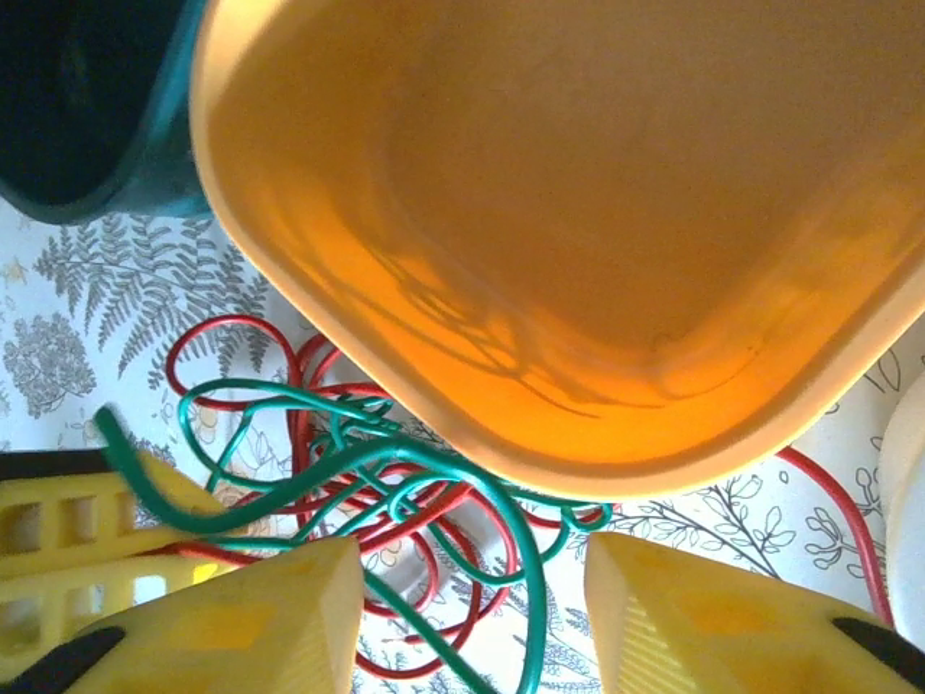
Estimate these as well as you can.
Which image direction, left or right, takes a centred tool away from the teal bin seen at (94, 71)?
Options: left | right
right
Is a right pan the correct fix for the teal bin seen at (94, 71) being off-centre?
Options: yes | no
no
In normalised coordinates running from -1 at the right edge to +1 at the left edge, is the orange bin seen at (614, 234)'s horizontal coordinate negative or positive?
Options: positive | negative
negative
